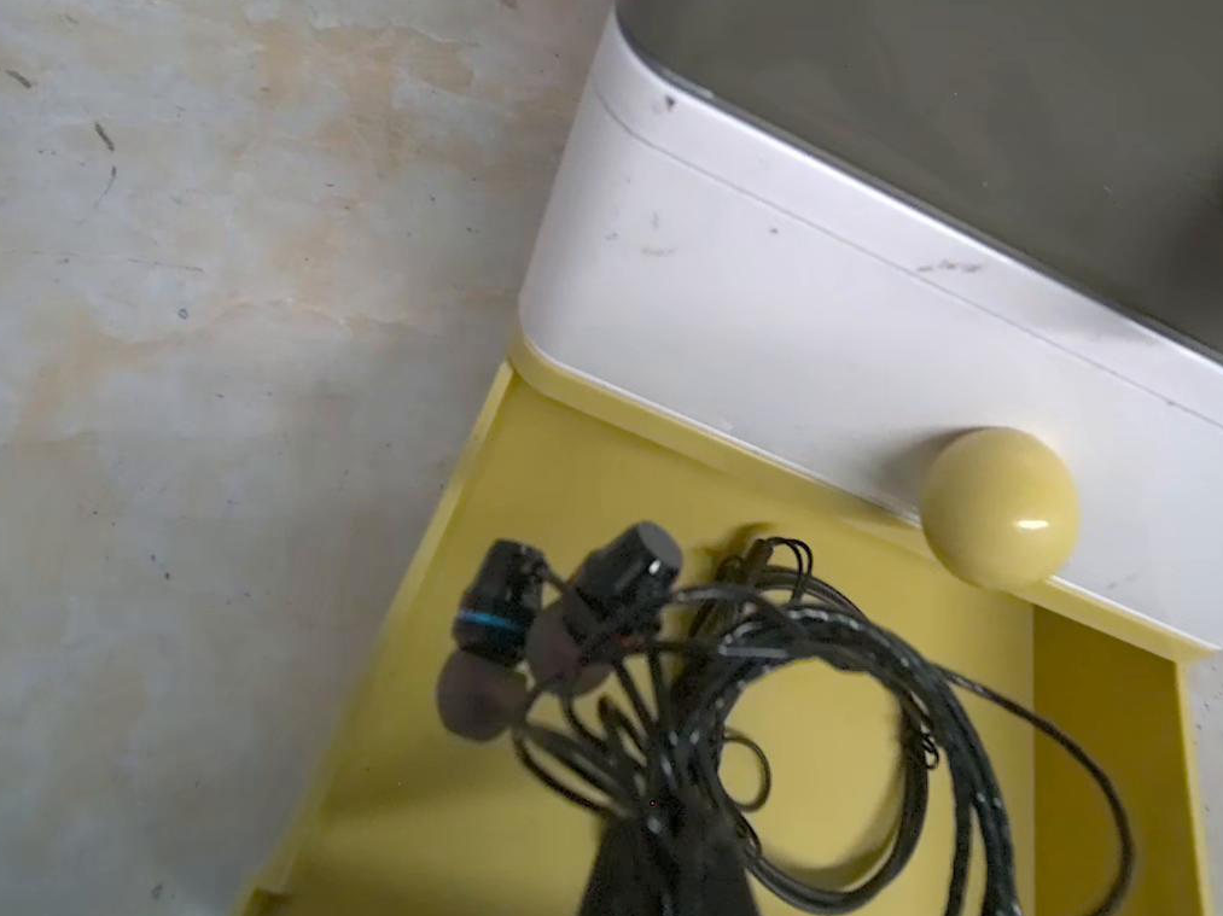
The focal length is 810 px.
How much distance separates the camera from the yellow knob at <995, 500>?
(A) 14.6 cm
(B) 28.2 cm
A
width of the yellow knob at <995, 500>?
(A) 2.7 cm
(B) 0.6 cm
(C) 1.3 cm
A
